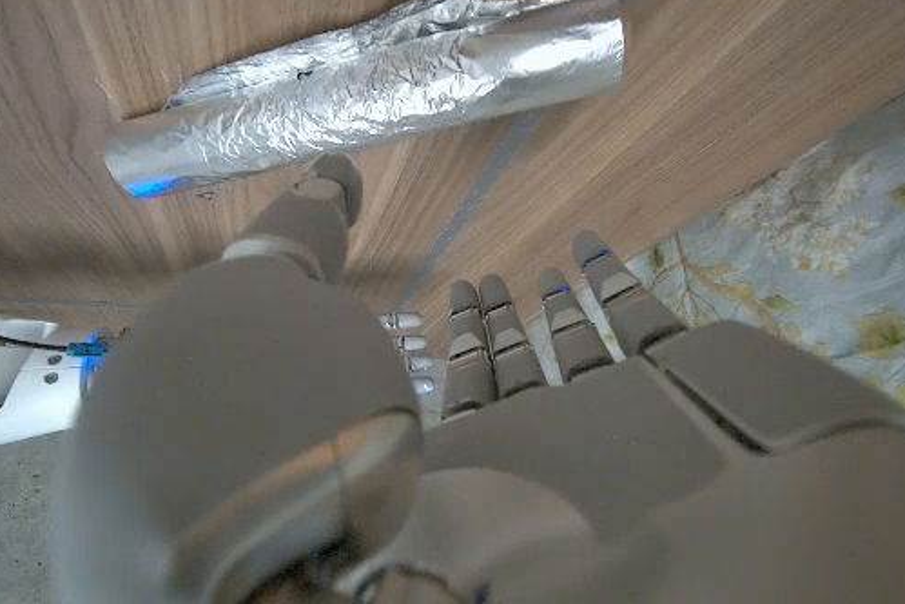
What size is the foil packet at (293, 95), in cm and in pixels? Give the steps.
Real span ≈ 29.2 cm
Edge pixels: (113, 137), (618, 20)
Apparent span = √((618 - 113)² + (137 - 20)²) = 518 px
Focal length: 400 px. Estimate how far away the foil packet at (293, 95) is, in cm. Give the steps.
Distance from the camera = focal length · real span / apparent span = 400 · 29.2 / 518 = 22.5 cm
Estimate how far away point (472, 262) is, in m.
0.488
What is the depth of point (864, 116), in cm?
31.9
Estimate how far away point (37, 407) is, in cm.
28.9
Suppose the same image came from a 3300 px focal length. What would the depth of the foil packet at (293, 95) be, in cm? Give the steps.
Distance from the camera = focal length · real span / apparent span = 3300 · 29.2 / 518 = 186.0 cm
